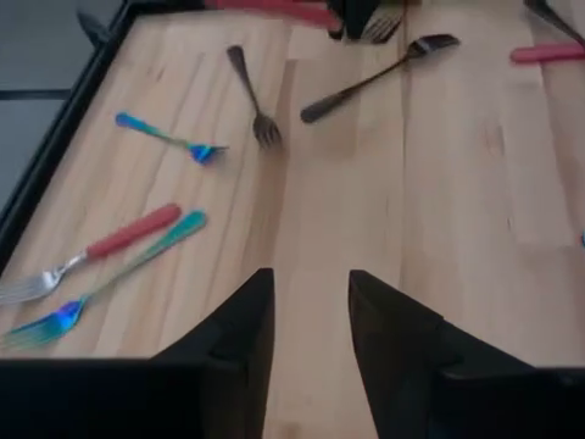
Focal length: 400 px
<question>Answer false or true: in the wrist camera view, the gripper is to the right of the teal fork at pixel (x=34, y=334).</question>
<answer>true</answer>
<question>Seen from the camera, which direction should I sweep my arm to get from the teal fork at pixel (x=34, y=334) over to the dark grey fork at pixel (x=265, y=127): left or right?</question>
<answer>right</answer>
